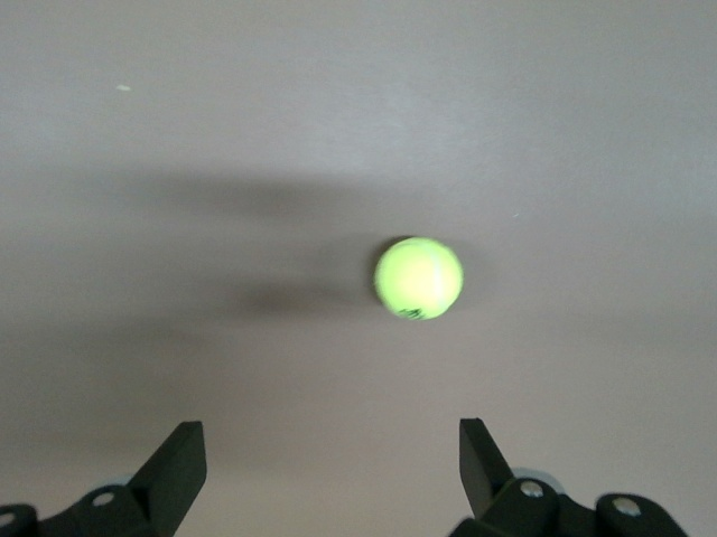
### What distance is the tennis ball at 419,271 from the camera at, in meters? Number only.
0.333

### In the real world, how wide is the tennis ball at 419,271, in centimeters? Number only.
7.0

